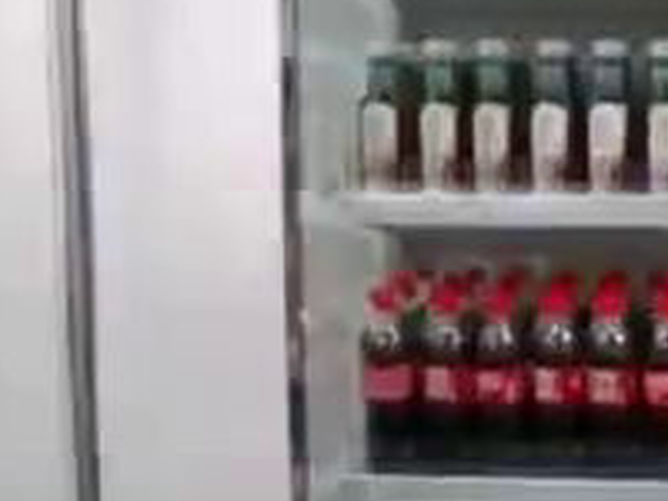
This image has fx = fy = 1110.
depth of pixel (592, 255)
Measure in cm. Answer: About 164.0 centimetres from the camera.
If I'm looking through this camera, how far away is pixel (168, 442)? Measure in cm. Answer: About 216.2 centimetres.
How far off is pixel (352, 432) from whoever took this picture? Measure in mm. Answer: Estimated at 1452 millimetres.
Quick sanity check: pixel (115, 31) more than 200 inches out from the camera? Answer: nope
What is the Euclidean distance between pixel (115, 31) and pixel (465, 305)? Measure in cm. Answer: Best guess: 102.0 centimetres.
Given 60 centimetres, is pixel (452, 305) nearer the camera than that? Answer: nope
